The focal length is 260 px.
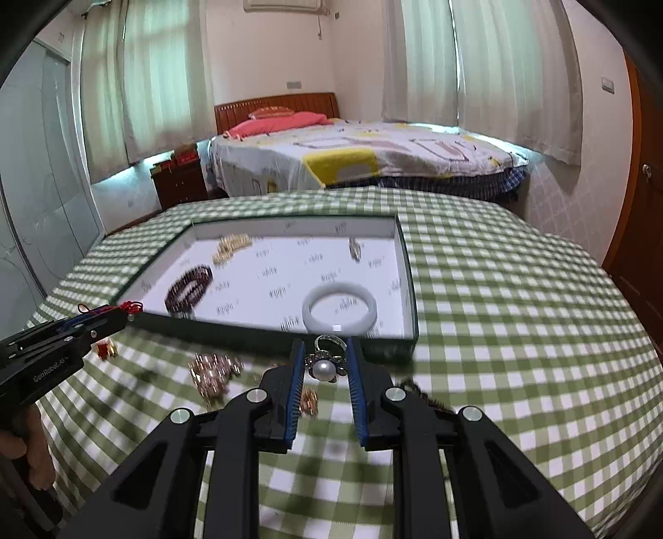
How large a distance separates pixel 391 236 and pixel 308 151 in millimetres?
434

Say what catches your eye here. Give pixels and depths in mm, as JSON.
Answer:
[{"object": "green tray", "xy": [405, 268], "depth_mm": 246}]

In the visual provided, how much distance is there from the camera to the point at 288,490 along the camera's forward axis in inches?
4.65

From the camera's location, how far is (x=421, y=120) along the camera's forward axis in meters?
1.53

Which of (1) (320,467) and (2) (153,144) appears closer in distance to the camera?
(1) (320,467)

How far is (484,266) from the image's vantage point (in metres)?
0.28

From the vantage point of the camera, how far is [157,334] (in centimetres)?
23.1

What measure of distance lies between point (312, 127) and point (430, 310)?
2.17 metres

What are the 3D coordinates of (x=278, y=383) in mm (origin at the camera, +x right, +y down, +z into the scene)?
(-17, 37, 88)

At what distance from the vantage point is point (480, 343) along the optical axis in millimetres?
193

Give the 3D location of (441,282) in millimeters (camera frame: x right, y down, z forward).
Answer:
(132, -3, 264)

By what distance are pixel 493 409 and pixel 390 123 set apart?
230.8 centimetres

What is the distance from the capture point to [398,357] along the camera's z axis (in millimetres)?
182

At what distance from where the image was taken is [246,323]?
0.776ft

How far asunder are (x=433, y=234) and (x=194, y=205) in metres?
0.63

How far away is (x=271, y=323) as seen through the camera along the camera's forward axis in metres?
0.23

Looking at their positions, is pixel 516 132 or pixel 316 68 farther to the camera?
pixel 316 68

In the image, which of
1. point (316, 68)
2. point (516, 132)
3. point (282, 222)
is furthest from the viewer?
point (316, 68)
